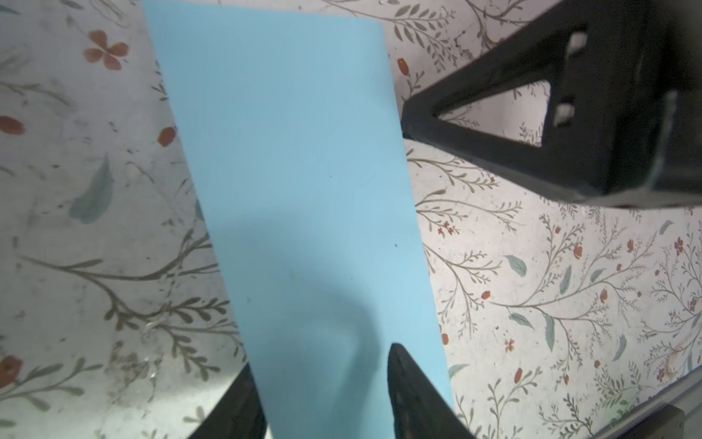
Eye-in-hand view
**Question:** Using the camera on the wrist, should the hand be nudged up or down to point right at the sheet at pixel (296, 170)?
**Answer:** up

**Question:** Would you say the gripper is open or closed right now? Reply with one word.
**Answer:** Open

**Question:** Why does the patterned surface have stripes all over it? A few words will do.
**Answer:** It has leafy sprigs, not stripes.

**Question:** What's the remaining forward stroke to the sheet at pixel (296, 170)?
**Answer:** approximately 3.0cm

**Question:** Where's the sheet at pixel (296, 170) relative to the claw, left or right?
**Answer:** left

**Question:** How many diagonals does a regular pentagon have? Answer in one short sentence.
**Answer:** A regular pentagon has five diagonals.

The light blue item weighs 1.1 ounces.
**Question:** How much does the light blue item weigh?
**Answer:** The light blue item weighs 1.1 ounces.

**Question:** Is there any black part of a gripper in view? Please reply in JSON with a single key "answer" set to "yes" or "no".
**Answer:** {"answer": "yes"}

